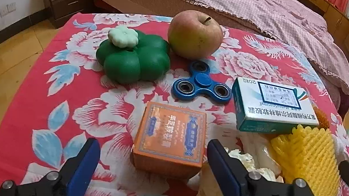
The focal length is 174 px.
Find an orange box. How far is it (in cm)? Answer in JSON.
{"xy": [170, 134], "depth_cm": 11.6}
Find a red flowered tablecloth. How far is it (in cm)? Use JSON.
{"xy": [43, 105], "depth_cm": 17.3}
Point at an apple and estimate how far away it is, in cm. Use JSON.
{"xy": [194, 35], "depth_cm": 19.4}
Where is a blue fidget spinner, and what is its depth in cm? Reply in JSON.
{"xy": [201, 83], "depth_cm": 19.7}
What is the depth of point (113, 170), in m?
0.138
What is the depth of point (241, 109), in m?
0.129
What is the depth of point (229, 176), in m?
0.075
